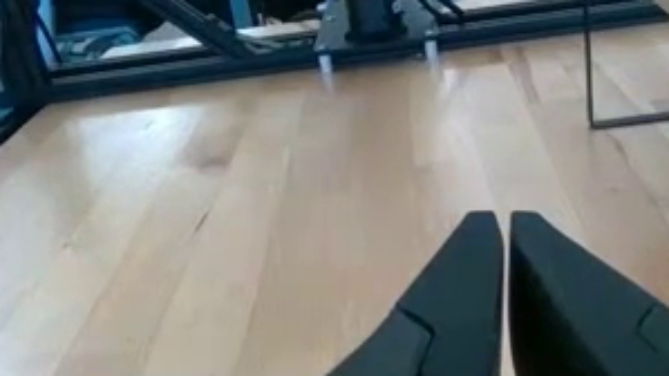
<question>the surface at (x=77, y=79) vs the surface at (x=614, y=186), which is further away</question>
<answer>the surface at (x=77, y=79)</answer>
<question>how far away is the surface at (x=614, y=52) from the camera in this shot</question>
<answer>approximately 26 in</answer>
<question>Work out how far the surface at (x=616, y=227) is from the camera's viewpoint.</question>
<answer>approximately 16 in</answer>
<question>Work out how far the surface at (x=614, y=52) is from the surface at (x=291, y=81).</question>
<answer>approximately 12 in</answer>
<question>Find the difference in distance from the camera, the surface at (x=462, y=5) versus the surface at (x=291, y=81).</question>
<answer>approximately 5 in</answer>
<question>How much distance lies between the surface at (x=354, y=106) and the surface at (x=462, y=5), point to point?</question>
<answer>approximately 11 in</answer>
<question>Depth estimate for the surface at (x=354, y=106), please.</question>
<answer>approximately 25 in</answer>
<question>Taking depth into account, what's the distance between the surface at (x=614, y=186) and the surface at (x=77, y=79)?</question>
<answer>approximately 23 in</answer>
